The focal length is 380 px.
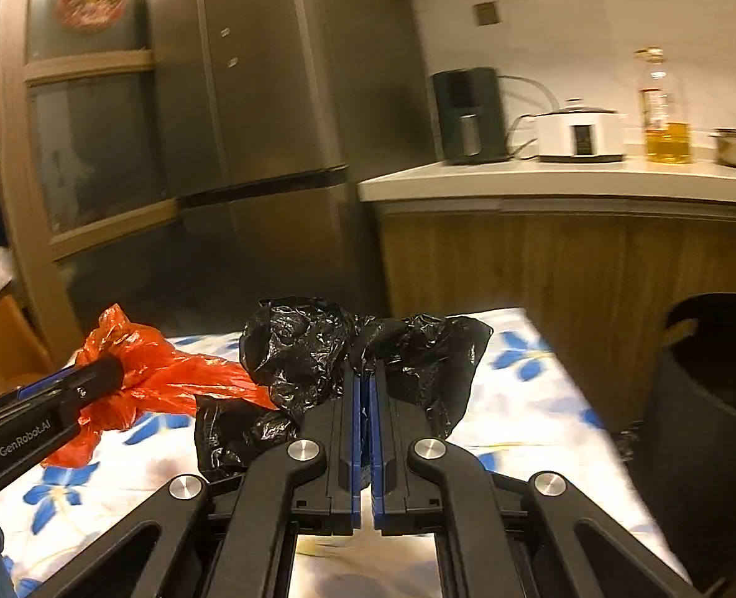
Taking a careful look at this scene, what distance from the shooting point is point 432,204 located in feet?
2.903

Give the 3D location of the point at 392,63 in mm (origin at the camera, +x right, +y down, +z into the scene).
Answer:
(79, -734, 1036)

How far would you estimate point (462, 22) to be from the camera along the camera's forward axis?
3.604ft

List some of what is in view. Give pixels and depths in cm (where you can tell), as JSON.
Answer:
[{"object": "oil bottle", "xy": [662, 110], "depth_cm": 72.9}, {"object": "steel fridge", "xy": [277, 60], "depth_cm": 77.8}, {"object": "crumpled black plastic bag", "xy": [302, 353], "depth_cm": 14.2}, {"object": "wooden glass-door cabinet", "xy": [78, 110]}, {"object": "counter", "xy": [551, 179], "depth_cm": 70.7}, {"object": "red bag", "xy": [147, 372], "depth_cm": 18.6}]

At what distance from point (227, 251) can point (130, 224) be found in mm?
398

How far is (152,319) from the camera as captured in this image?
4.175 ft

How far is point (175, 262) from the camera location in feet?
4.341

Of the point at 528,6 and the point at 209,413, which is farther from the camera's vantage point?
the point at 528,6

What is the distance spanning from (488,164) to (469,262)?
324mm

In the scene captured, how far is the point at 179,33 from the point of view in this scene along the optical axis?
897 millimetres

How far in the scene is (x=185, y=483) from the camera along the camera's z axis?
2.67 inches

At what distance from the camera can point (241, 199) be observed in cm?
101.9

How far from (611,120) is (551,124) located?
0.585ft

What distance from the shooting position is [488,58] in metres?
1.117

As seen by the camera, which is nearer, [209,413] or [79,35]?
[209,413]

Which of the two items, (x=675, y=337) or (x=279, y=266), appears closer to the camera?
(x=675, y=337)

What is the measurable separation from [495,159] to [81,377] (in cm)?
114.1

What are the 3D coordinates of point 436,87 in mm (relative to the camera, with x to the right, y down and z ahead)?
(215, -653, 1055)
